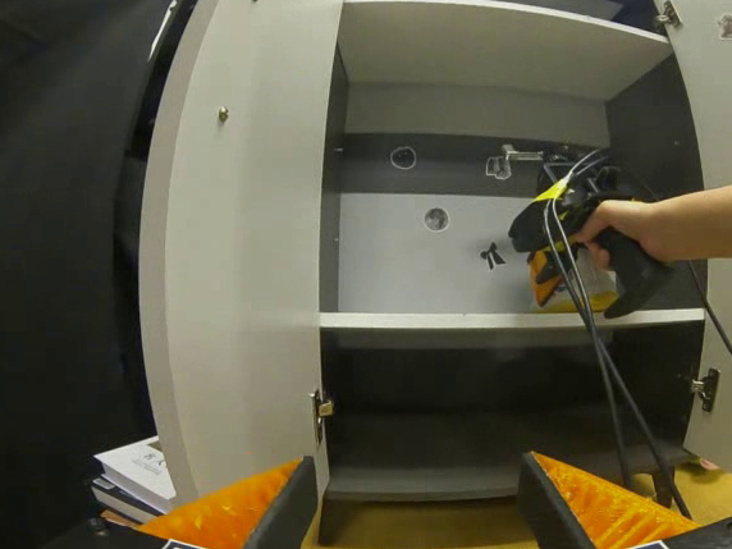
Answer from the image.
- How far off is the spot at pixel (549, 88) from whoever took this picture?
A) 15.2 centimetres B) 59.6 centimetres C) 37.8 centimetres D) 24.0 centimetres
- B) 59.6 centimetres
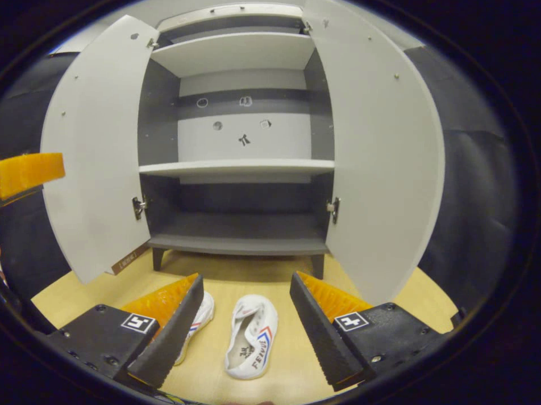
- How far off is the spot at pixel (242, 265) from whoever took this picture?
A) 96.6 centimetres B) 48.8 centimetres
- B) 48.8 centimetres
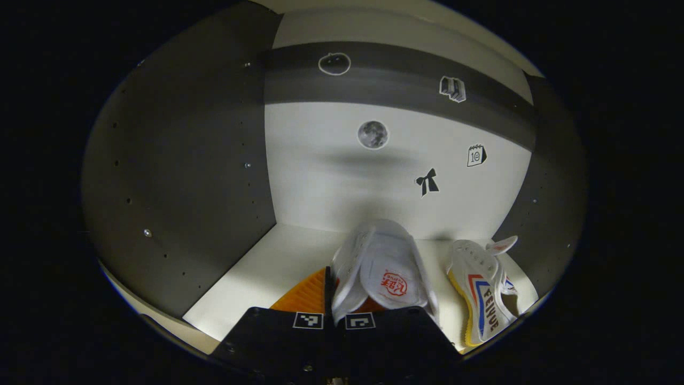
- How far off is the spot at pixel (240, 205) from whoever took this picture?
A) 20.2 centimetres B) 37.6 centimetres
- A) 20.2 centimetres
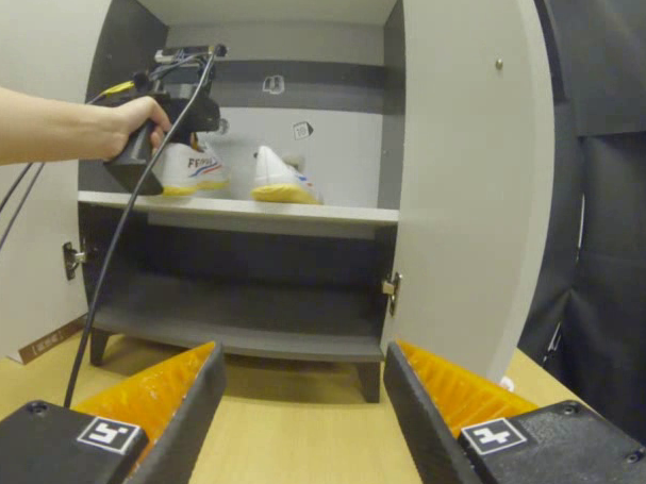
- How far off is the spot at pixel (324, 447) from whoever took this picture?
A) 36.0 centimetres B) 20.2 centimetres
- A) 36.0 centimetres
